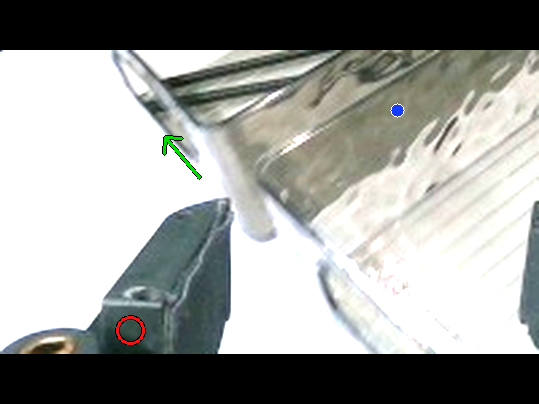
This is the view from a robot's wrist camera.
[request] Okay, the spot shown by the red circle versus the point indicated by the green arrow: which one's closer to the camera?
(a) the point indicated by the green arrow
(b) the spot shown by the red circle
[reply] b
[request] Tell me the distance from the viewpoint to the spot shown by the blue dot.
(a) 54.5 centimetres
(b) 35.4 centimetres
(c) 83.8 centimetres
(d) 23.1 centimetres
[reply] d
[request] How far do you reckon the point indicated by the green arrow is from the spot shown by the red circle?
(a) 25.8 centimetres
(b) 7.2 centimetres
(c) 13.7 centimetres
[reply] a
